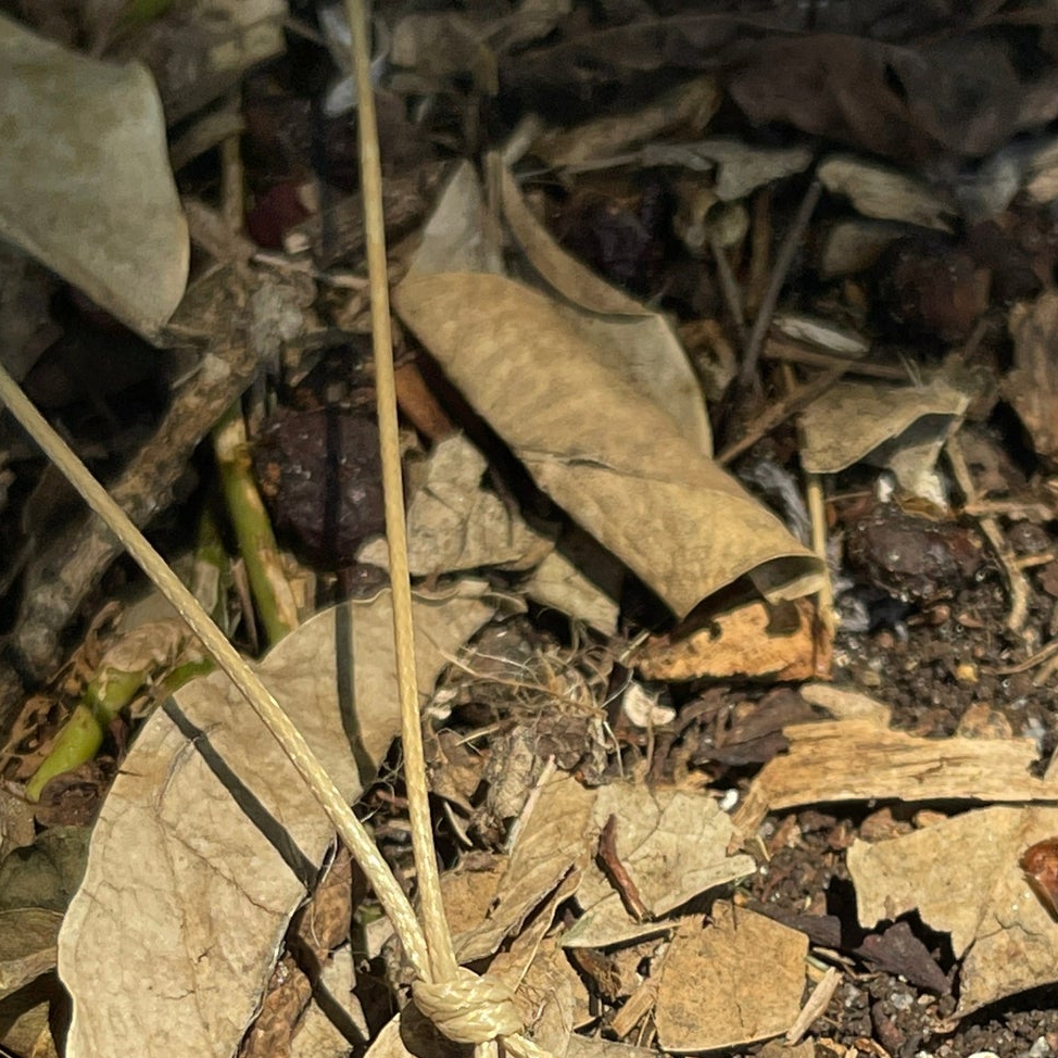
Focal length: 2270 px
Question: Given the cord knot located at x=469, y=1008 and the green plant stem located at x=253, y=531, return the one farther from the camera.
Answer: the green plant stem

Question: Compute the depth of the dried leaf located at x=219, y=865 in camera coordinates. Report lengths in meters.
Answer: 0.154m

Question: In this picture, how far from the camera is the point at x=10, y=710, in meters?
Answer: 0.164m

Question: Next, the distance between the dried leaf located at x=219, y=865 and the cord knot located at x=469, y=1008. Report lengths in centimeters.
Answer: 2.2cm

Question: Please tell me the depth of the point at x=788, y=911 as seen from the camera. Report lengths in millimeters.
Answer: 161mm

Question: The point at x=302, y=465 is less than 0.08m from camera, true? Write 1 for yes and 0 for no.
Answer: 0

